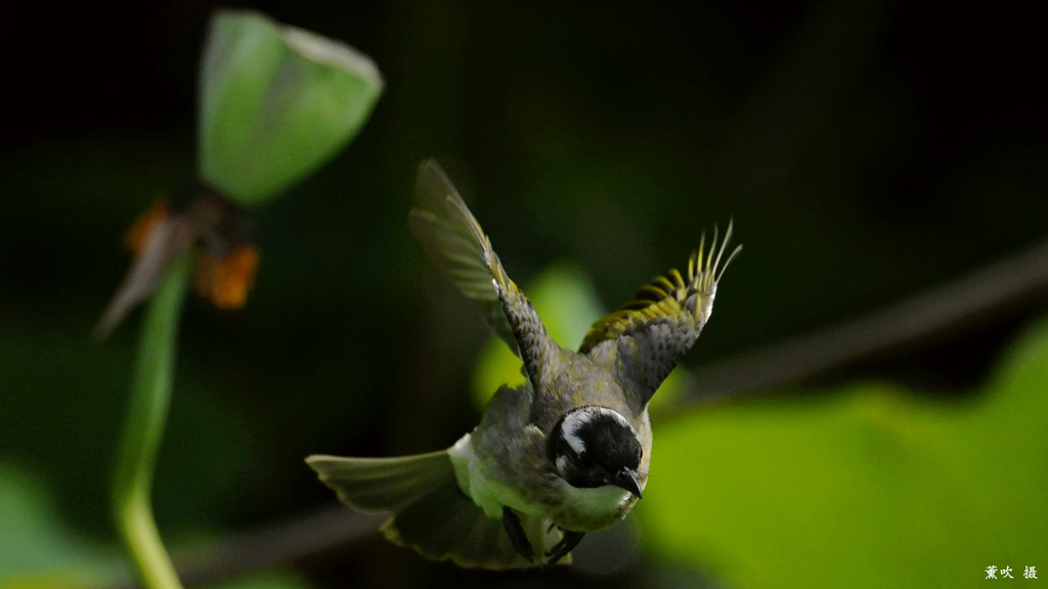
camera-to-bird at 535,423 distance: 515 millimeters.
